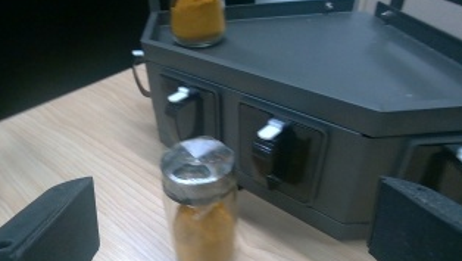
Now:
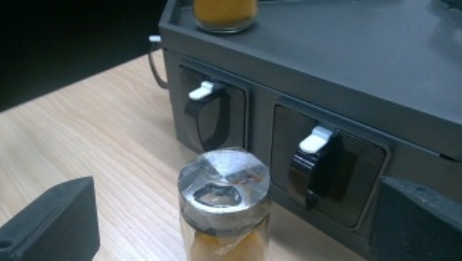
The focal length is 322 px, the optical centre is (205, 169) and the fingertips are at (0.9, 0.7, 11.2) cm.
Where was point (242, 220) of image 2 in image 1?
[211, 190]
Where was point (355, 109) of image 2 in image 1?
[300, 103]
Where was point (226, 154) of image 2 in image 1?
[199, 142]
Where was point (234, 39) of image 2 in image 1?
[206, 51]
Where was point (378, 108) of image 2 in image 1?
[317, 100]
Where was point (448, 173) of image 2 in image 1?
[369, 148]
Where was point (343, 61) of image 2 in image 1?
[294, 67]
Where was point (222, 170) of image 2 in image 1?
[196, 153]
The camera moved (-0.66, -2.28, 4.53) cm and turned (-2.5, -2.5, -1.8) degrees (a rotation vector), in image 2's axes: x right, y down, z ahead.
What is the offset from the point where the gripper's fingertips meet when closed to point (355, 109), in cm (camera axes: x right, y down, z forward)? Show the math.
Match in image 1: (300, 103)
Lens distortion: small
Corrected for the turn = (300, 103) rotated by (2.5, 2.5, 1.8) degrees = (319, 90)
Disparity in x = 319 - 355 = -36 px
Pixels from centre = 319 - 205 = 114 px
Depth = (focal length * move right - pixels from centre * move ahead) / disparity = (322 * (-0.66) - 114 * 4.53) / (-36) = (-212.52 - 516.42) / (-36) = -728.94 / (-36) = 20.2 cm
Right of the camera = (x - centre x) * depth / focal length = (355 - 205) * 20.2 / 322 = 9.4 cm
Down from the camera = (y - centre y) * depth / focal length = (109 - 169) * 20.2 / 322 = -3.8 cm
Offset = (right, down, depth) - fingertips = (9.4, -3.8, 20.2) - (0.9, 0.7, 11.2) = (8.5, -4.5, 9.0) cm
Is that point where the fingertips would close? no
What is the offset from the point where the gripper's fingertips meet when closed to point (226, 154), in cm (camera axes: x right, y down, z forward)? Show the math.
Match in image 1: (199, 142)
Lens distortion: small
Corrected for the turn = (199, 142) rotated by (2.5, 2.5, 1.8) degrees = (214, 128)
Disparity in y = 128 - 154 = -26 px
Pixels from centre = 128 - 169 = -41 px
Depth = (focal length * move down - pixels from centre * move ahead) / disparity = (322 * (-2.28) - (-41) * 4.53) / (-26) = (-734.16 - (-185.73)) / (-26) = -548.43 / (-26) = 21.1 cm
Right of the camera = (x - centre x) * depth / focal length = (226 - 205) * 21.1 / 322 = 1.4 cm
Down from the camera = (y - centre y) * depth / focal length = (154 - 169) * 21.1 / 322 = -1.0 cm
Offset = (right, down, depth) - fingertips = (1.4, -1.0, 21.1) - (0.9, 0.7, 11.2) = (0.5, -1.7, 9.9) cm
Is that point where the fingertips would close? no
